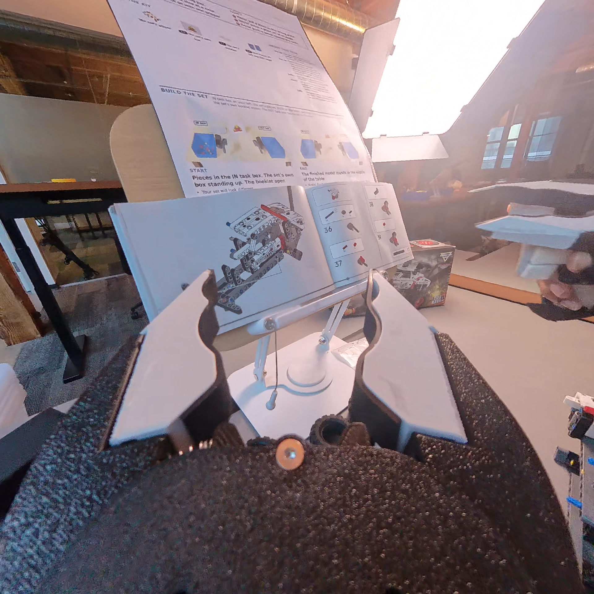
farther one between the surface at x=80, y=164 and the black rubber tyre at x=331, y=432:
surface at x=80, y=164
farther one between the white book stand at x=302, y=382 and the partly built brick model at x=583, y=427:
white book stand
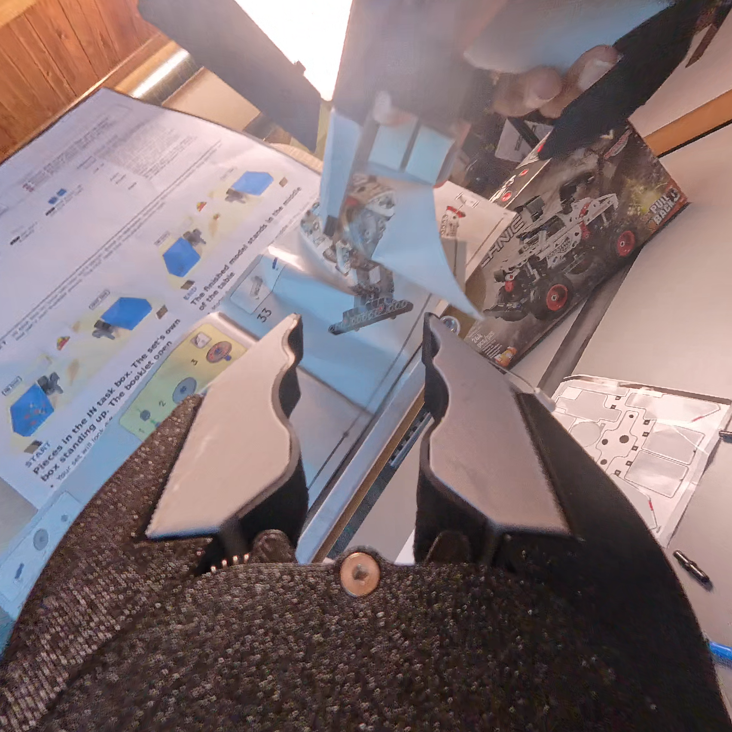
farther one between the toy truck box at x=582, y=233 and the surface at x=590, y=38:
toy truck box at x=582, y=233
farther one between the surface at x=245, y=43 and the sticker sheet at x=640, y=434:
surface at x=245, y=43
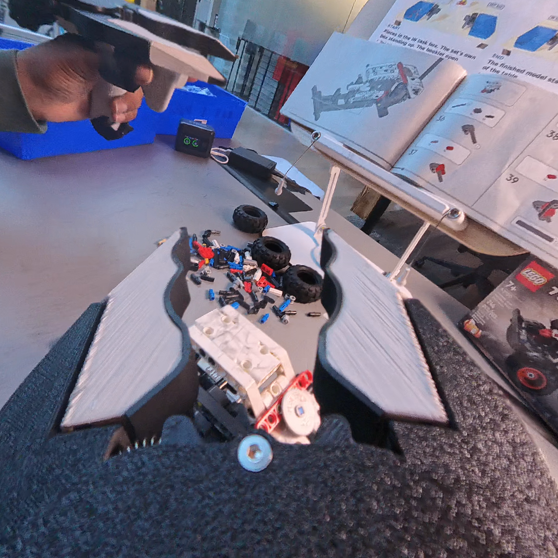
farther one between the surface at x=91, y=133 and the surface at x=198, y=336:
surface at x=91, y=133
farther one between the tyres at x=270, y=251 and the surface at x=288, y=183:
surface at x=288, y=183
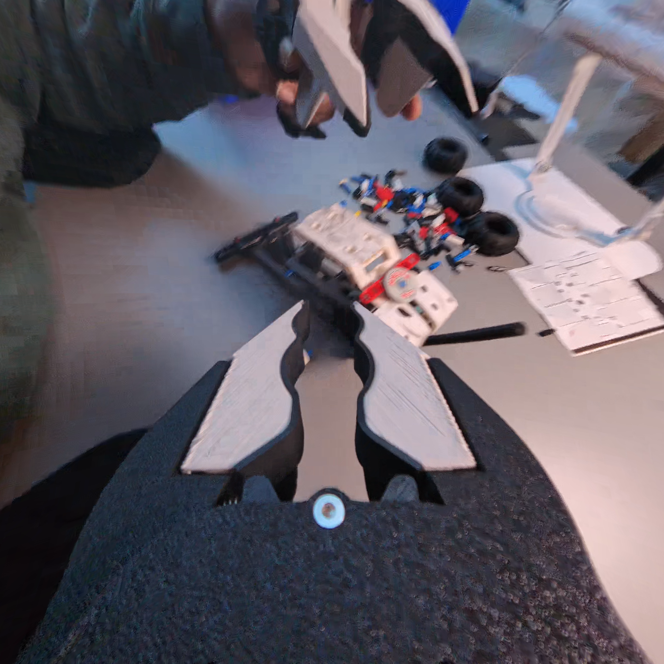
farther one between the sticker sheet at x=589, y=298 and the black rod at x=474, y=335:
sticker sheet
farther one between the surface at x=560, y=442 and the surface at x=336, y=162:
surface at x=336, y=162
